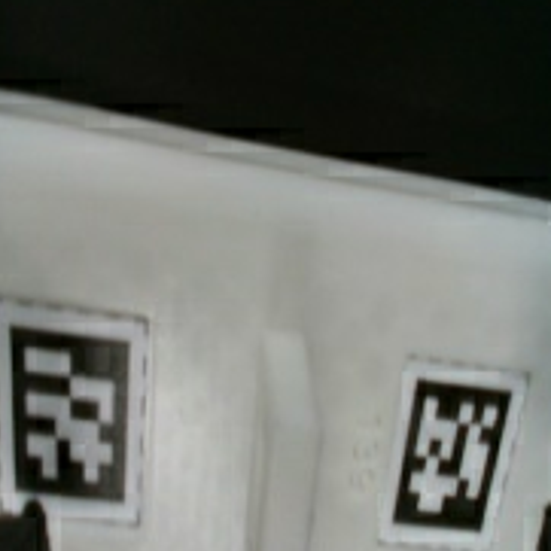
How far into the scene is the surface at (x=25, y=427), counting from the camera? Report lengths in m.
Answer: approximately 0.086 m
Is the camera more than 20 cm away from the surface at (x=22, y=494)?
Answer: nope
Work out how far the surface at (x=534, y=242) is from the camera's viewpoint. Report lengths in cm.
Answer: approximately 9.1 cm
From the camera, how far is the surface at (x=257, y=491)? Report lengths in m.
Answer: approximately 0.085 m
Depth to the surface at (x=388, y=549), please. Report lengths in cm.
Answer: approximately 10.3 cm
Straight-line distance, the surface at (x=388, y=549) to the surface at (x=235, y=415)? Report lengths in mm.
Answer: approximately 38 mm
